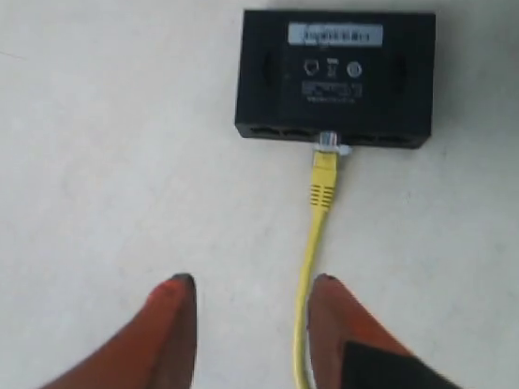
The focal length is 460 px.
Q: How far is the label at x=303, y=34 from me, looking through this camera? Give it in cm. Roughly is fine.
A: 20cm.
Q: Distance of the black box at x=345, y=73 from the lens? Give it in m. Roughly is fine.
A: 0.20m.
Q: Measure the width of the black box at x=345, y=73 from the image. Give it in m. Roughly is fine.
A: 0.05m.
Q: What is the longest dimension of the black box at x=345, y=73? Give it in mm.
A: 81mm.
